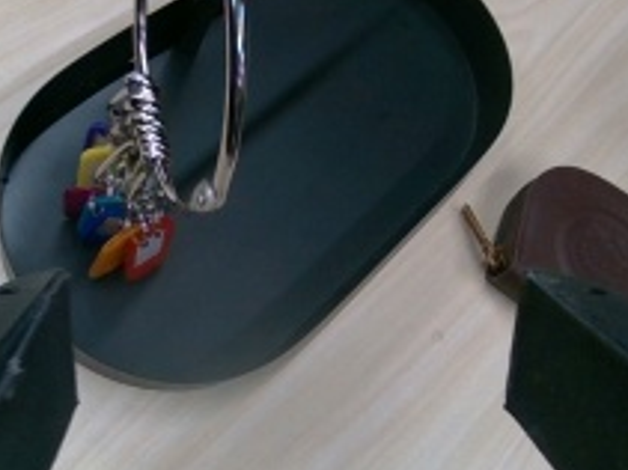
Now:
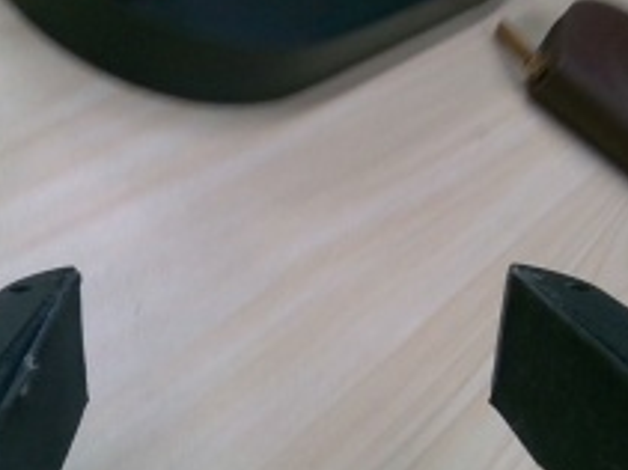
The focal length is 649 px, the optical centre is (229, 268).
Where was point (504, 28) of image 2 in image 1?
[469, 209]
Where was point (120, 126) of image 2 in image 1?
[138, 429]
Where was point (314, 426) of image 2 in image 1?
out of view
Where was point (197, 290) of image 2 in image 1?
out of view
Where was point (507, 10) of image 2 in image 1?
[478, 171]
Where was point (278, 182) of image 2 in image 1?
[263, 445]
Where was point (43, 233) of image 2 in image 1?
out of view
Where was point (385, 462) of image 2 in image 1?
out of view
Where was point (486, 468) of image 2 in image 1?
out of view
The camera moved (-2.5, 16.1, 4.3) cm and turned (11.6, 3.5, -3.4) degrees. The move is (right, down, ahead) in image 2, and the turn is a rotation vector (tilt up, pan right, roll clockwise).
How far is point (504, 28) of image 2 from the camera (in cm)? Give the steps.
Same point in image 1: (469, 209)
Lens distortion: small
With the camera's turn undone = (469, 209) rotated by (-11.6, -3.5, 3.4) degrees = (425, 354)
Parallax in y = 354 − 28 = 326 px
Pixels from centre = 354 − 268 = 86 px
Depth = (focal length × move down − pixels from centre × move ahead) / parallax = (649 × 16.1 − 86 × 4.3) / 326 = (10448.9 − 369.8) / 326 = 10079.1 / 326 = 30.9 cm
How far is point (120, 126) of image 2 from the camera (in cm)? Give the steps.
Same point in image 1: (138, 429)
Lens distortion: small
With the camera's turn undone = (138, 429) rotated by (-11.6, -3.5, 3.4) degrees = (74, 573)
Parallax in y = 573 − 126 = 447 px
Pixels from centre = 573 − 268 = 305 px
Depth = (focal length × move down − pixels from centre × move ahead) / parallax = (649 × 16.1 − 305 × 4.3) / 447 = (10448.9 − 1311.5) / 447 = 9137.4 / 447 = 20.4 cm
